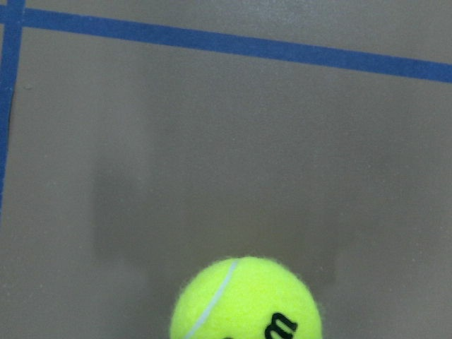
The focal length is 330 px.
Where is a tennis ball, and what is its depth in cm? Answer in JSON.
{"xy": [241, 298], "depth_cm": 12.9}
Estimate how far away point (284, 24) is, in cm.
17.9
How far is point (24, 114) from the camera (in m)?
0.182
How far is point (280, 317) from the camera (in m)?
0.127
